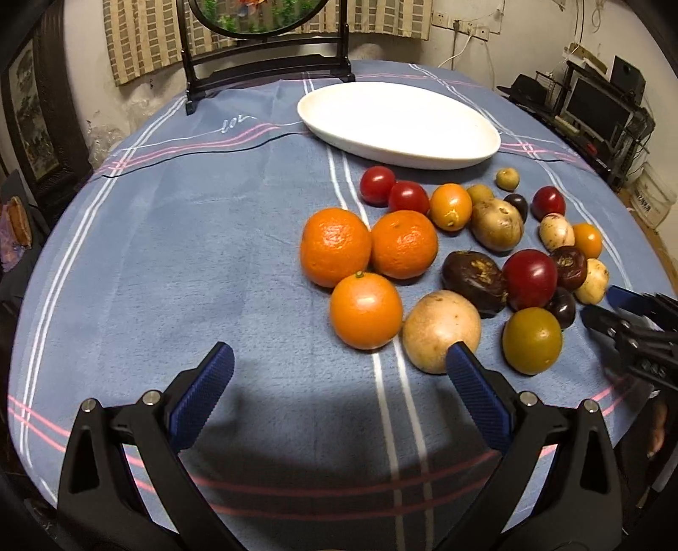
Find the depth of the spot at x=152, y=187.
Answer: Its depth is about 0.227 m.
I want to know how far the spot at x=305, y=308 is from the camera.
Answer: Its depth is about 0.151 m.
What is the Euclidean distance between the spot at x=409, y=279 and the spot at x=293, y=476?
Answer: I get 0.133 m.
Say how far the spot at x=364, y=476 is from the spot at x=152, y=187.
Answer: ~0.319 m
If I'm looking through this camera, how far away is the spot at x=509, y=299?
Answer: About 0.140 m from the camera.
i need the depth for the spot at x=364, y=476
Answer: Maybe 0.089 m.
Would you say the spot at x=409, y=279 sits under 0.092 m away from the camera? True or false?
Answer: false
